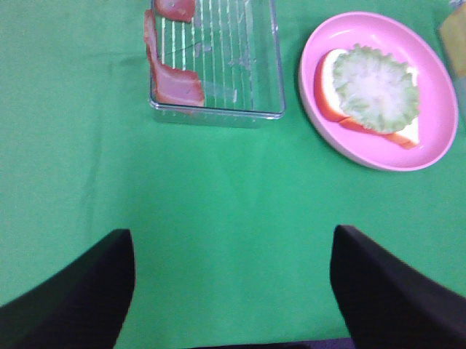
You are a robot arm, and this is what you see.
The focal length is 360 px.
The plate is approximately 0.207 m in width.
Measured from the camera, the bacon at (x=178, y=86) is 0.379 m away.
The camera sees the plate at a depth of 0.469 m.
